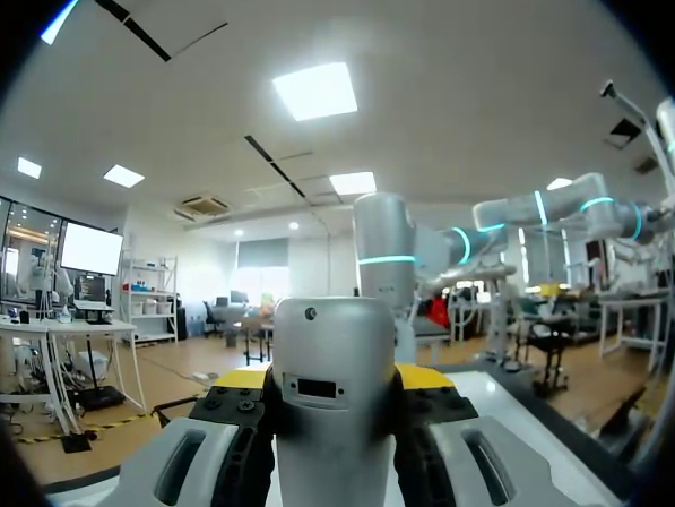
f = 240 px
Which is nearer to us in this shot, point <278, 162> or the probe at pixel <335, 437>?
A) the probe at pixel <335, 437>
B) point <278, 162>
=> A
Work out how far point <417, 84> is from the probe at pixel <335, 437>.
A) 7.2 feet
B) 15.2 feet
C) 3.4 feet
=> A
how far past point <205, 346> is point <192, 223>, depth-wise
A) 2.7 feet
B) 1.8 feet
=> A
